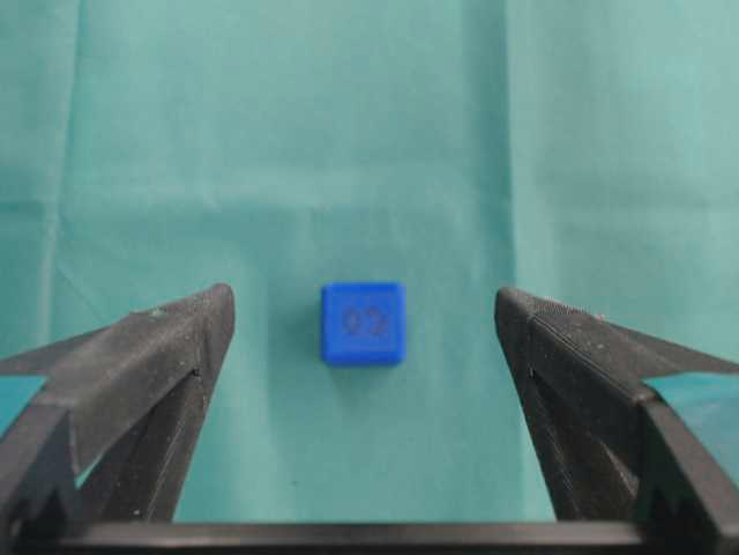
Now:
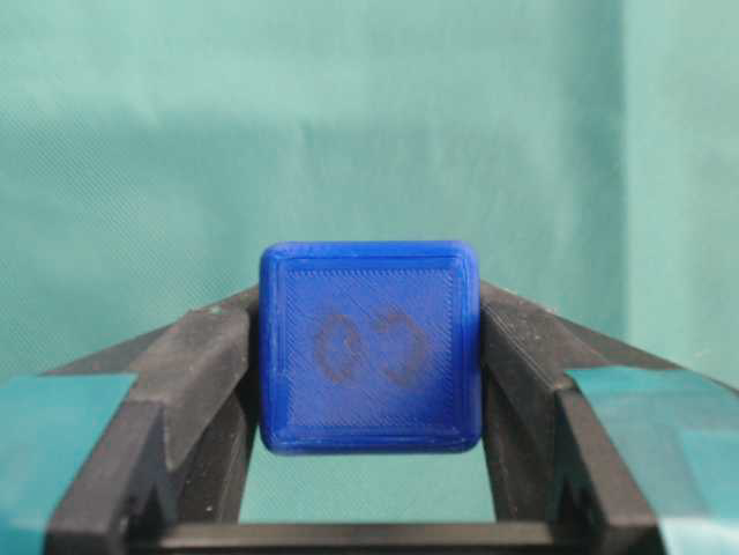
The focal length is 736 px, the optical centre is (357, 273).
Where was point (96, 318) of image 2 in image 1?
hidden
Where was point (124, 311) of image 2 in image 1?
hidden
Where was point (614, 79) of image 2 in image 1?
[506, 177]
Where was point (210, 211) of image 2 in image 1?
[250, 265]
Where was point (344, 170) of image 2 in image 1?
[336, 238]
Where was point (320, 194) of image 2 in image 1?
[320, 254]
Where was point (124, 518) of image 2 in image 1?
on the gripper
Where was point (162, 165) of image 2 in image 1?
[219, 237]
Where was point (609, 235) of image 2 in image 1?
[504, 277]
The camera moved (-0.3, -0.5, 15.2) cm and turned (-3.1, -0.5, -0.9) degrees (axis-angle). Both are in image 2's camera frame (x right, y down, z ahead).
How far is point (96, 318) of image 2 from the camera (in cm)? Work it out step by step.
Same point in image 1: hidden, so can't triangulate
Depth by eye ≈ 26.1 cm
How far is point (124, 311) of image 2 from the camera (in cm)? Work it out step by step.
Same point in image 1: hidden, so can't triangulate
Depth by eye ≈ 26.2 cm
